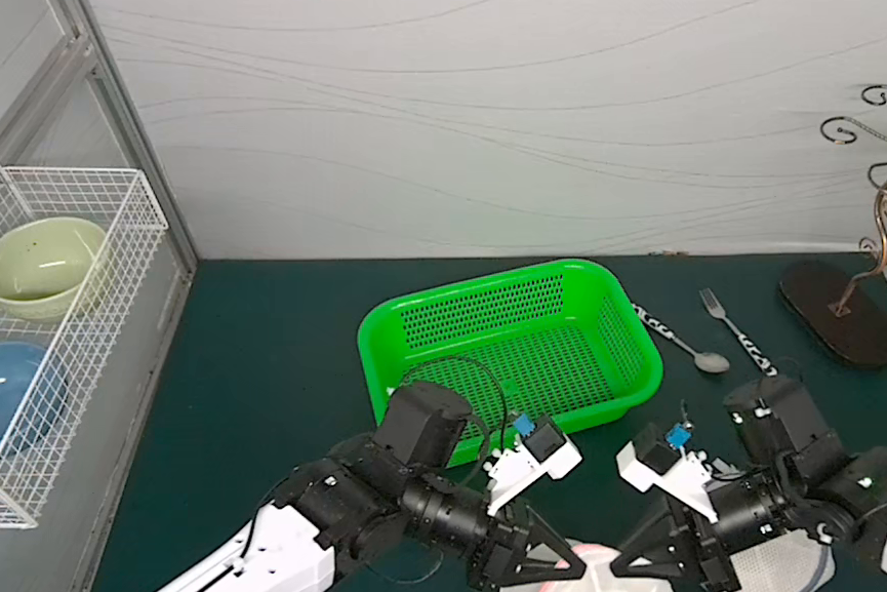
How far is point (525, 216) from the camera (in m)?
1.193
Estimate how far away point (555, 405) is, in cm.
105.3
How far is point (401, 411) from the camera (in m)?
0.598
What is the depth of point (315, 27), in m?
0.973
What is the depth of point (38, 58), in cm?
89.7
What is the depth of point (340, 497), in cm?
56.1
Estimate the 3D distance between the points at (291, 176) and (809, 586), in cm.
90.3
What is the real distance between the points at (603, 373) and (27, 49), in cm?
82.4
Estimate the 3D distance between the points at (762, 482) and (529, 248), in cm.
68.8
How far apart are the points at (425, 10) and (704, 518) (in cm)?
70.5
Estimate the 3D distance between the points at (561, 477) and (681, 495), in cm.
10.1
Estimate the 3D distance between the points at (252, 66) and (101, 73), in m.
0.190
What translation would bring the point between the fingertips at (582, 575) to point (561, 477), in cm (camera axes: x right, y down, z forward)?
-2.1, -9.3, -2.9
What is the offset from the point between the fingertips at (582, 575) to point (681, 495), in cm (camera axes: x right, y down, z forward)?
7.9, -8.1, -4.2
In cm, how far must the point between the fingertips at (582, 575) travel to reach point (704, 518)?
12.2
